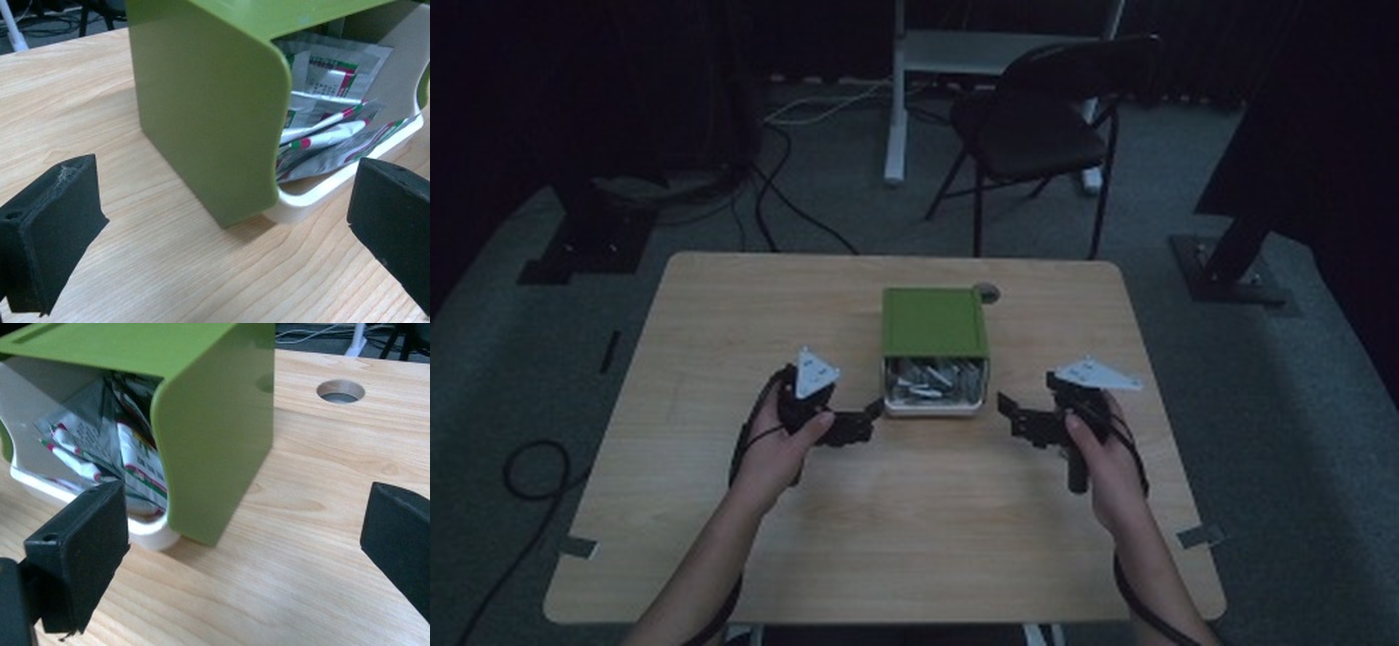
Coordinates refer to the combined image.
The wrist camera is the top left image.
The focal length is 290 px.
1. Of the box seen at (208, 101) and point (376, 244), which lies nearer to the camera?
Point (376, 244) is in front.
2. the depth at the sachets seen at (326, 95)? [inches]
It's roughly 7.8 in from the lens.
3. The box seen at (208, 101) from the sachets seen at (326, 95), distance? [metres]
Around 0.094 m, point to point.
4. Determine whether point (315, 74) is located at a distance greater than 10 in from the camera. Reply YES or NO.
NO
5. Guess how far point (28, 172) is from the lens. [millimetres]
Close to 214 mm.
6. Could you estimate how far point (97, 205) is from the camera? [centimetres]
I'd estimate 8.9 cm.
